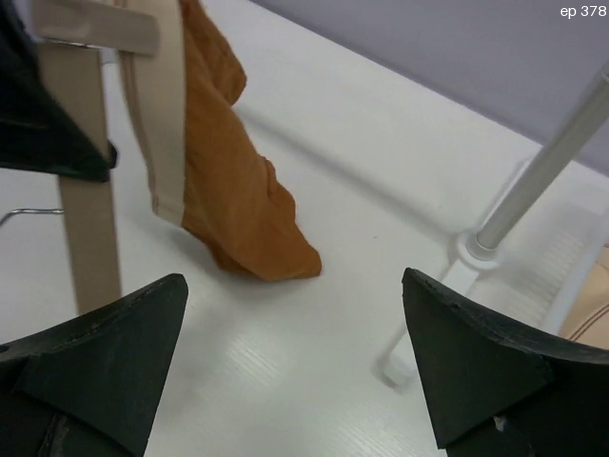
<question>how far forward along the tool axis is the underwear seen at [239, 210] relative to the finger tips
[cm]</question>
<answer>approx. 12.7 cm</answer>
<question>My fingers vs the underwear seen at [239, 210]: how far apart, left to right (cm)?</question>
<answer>left: 4.8 cm</answer>
